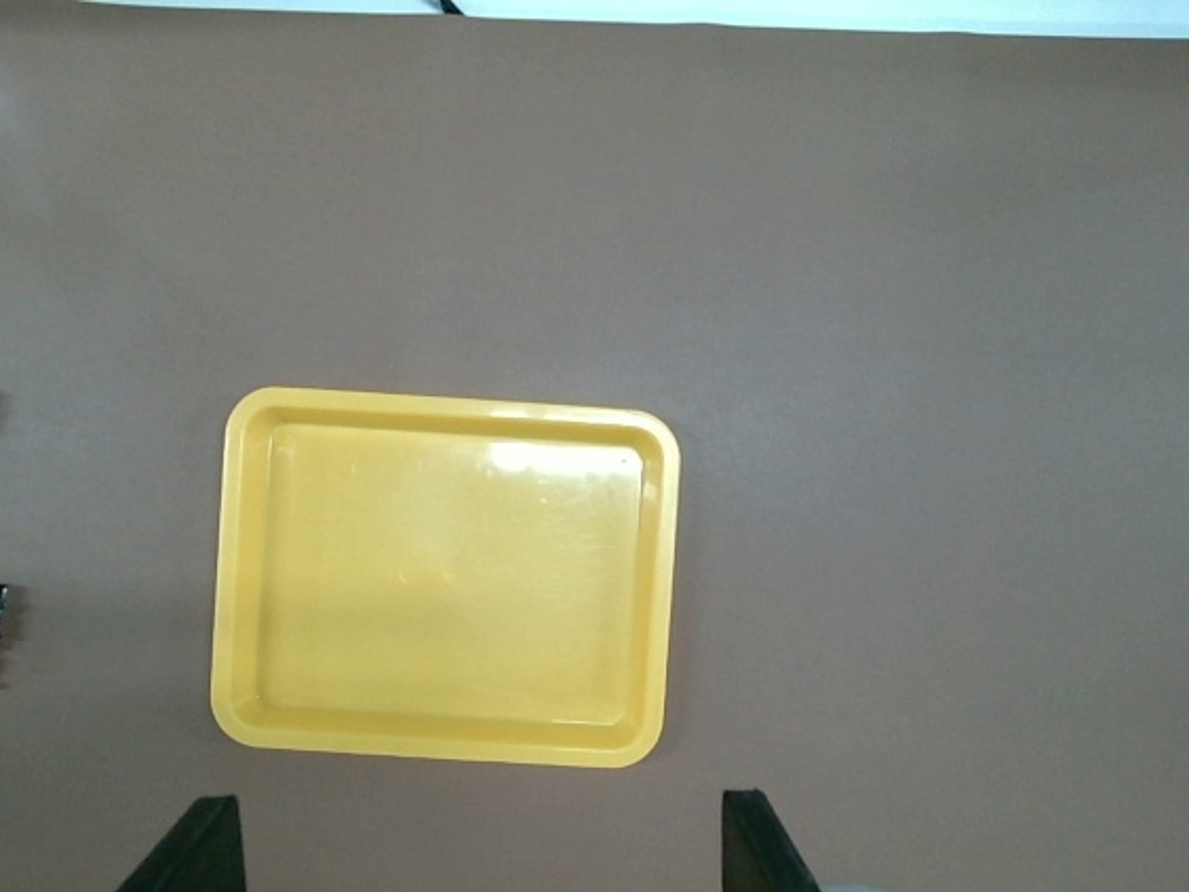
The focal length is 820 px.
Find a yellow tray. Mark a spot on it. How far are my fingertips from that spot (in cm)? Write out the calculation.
Where the fingertips would meet: pixel (482, 806), depth ≈ 16.4 cm
Yellow tray: pixel (443, 568), depth ≈ 62.0 cm
Forward = object depth − fingertip depth = 62.0 − 16.4 = 45.6 cm
Right of the fingertips ≈ -5.9 cm
Down from the fingertips ≈ -1.5 cm
Distance = √(forward² + right² + down²) = √(45.6² + (-5.9)² + (-1.5)²) = 46.0 cm
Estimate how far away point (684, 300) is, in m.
0.62
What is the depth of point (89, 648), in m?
0.62
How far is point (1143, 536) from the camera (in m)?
0.62
